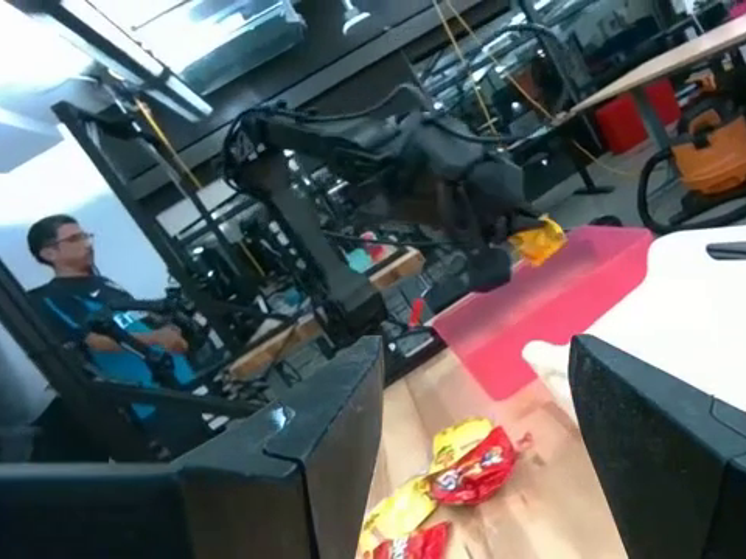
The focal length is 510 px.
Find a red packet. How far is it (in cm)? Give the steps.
Pixel: (467, 483)
Opposite edges: (440, 502), (511, 448)
Size in the image = sqrt((511 - 440)**2 + (502 - 448)**2) = 89 px
Physical size ~ 7.4 cm
Distance = focal length * physical size / size in the image = 510 * 7.4 / 89 = 42.4 cm
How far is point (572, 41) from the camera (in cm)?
433.1
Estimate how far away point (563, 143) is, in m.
4.524
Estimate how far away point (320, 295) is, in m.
0.731
